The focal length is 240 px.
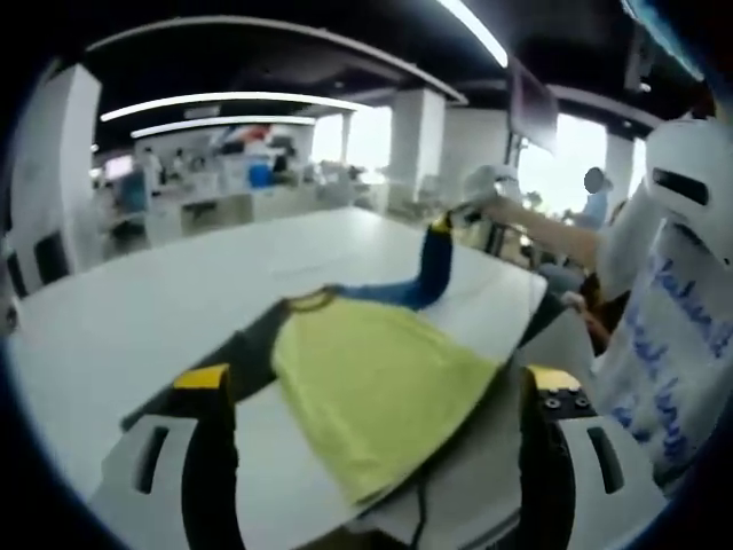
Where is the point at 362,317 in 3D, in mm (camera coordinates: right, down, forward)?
(-30, 107, 519)

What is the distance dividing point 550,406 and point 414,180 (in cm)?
474.0

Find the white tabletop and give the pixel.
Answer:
(150,309)

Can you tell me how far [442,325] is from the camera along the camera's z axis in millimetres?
517

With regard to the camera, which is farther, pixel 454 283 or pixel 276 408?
pixel 454 283

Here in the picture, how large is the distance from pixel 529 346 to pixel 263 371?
500 mm

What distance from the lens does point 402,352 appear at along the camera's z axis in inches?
17.04

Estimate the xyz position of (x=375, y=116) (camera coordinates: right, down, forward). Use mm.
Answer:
(-33, -3426, 4763)

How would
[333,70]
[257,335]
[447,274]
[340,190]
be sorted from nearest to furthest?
[257,335] → [447,274] → [340,190] → [333,70]

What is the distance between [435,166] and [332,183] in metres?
2.85

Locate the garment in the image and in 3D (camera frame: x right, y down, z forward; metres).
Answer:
[372,385], at (-0.006, 0.187, 0.358)

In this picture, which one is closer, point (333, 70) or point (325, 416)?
point (325, 416)

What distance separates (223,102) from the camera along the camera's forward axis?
3.81m

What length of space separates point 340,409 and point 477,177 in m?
0.48

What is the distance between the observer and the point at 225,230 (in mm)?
966

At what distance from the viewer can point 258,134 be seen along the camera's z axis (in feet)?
16.08

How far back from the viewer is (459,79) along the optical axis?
3333 millimetres

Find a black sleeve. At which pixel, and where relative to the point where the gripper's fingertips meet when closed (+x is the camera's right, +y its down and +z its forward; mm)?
[235, 354], offset (-255, 108, 248)

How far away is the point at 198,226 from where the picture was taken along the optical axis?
3.33 metres

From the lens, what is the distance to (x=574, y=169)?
2785 millimetres

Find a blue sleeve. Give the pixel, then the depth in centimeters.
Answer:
[428,269], 57.1 centimeters
